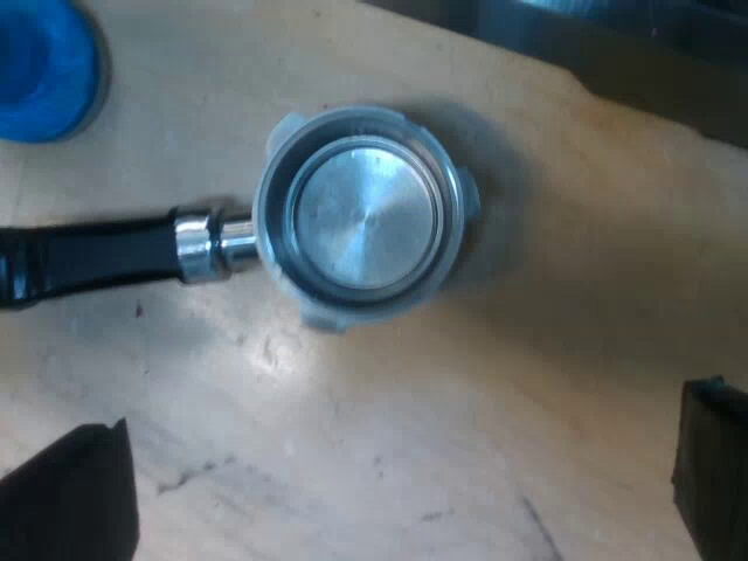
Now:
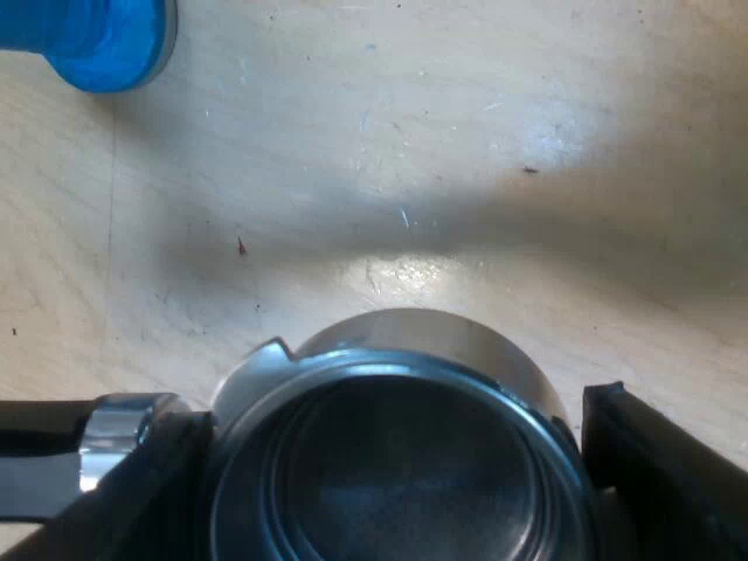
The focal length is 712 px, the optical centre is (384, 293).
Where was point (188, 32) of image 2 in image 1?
[119, 99]
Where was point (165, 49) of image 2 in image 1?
[93, 111]
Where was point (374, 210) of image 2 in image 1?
hidden
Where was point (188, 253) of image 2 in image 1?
[80, 311]
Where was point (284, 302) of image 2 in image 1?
[176, 369]
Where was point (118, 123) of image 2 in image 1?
[28, 174]
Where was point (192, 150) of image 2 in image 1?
[103, 209]
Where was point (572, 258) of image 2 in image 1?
[460, 349]
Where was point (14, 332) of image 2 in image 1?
out of view
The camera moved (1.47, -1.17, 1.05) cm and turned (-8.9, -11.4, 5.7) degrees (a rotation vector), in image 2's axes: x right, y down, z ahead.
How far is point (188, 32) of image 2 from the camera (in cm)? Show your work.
Match in image 1: (119, 99)
Lens distortion: small
Corrected for the turn = (119, 99) rotated by (8.9, 11.4, -5.7) degrees = (239, 9)
Shift in x = 239 - 188 = 51 px
Pixels from centre = 239 - 384 = -145 px
Depth = (focal length * move right - pixels from centre * move ahead) / shift = (712 * 1.47 - (-145) * 1.05) / 51 = (1046.64 - (-152.25)) / 51 = 1198.89 / 51 = 23.5 cm
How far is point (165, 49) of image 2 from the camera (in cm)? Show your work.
Match in image 1: (93, 111)
Lens distortion: small
Corrected for the turn = (93, 111) rotated by (8.9, 11.4, -5.7) degrees = (216, 26)
Shift in x = 216 - 165 = 51 px
Pixels from centre = 216 - 384 = -168 px
Depth = (focal length * move right - pixels from centre * move ahead) / shift = (712 * 1.47 - (-168) * 1.05) / 51 = (1046.64 - (-176.4)) / 51 = 1223.04 / 51 = 24.0 cm
